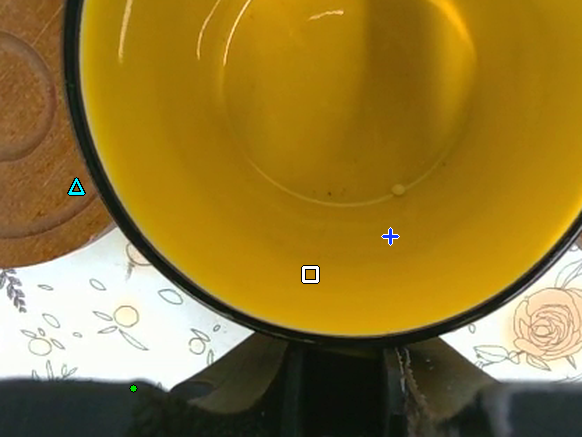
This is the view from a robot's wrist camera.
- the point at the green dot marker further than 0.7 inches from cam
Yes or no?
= yes
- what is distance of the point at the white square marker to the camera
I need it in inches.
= 4.3
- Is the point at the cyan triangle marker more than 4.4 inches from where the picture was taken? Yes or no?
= yes
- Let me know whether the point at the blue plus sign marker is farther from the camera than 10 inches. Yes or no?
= no
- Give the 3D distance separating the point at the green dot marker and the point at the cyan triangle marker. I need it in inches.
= 6.2
